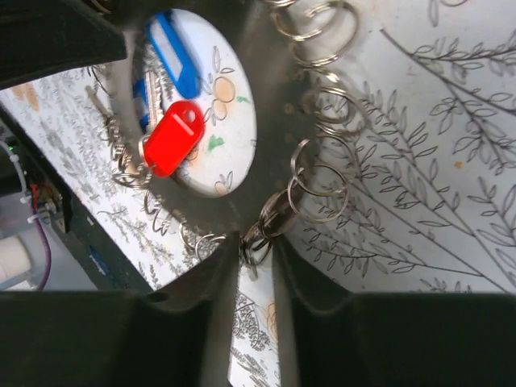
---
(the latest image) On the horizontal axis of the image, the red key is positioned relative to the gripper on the left.
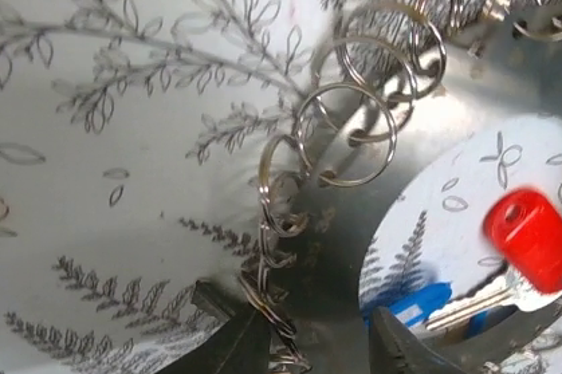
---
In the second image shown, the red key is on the right.
